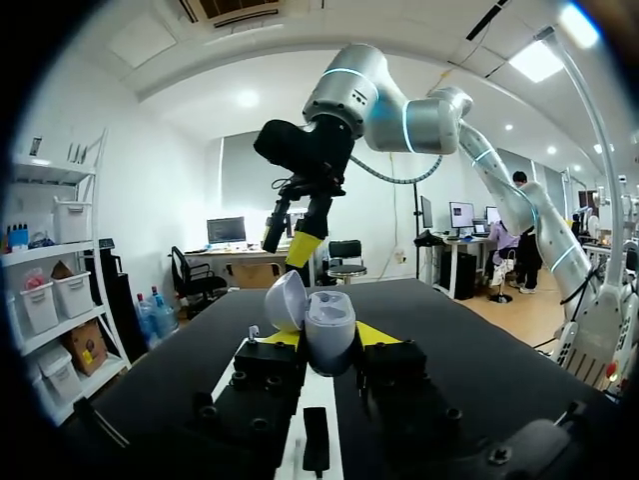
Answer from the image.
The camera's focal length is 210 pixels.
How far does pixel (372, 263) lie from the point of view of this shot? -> Pixel (372, 263) sits about 2.92 m away.
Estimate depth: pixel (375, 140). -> I'd estimate 0.33 m.
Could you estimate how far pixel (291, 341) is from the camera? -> Roughly 0.09 m.
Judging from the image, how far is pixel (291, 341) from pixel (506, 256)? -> That's roughly 2.40 m.
